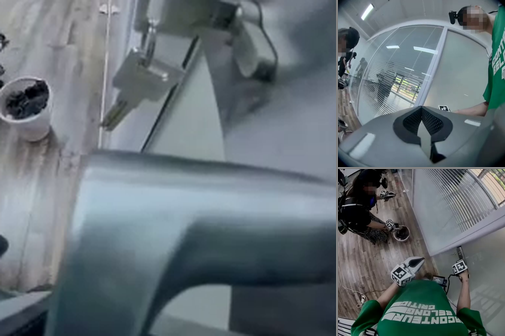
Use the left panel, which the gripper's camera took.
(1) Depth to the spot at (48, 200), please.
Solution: About 99.5 cm from the camera.
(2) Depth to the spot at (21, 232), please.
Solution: About 89.1 cm from the camera.
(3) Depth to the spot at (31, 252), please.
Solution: About 88.0 cm from the camera.
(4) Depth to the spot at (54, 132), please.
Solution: About 113.3 cm from the camera.
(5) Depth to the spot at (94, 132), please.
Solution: About 121.0 cm from the camera.
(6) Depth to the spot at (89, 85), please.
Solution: About 133.0 cm from the camera.
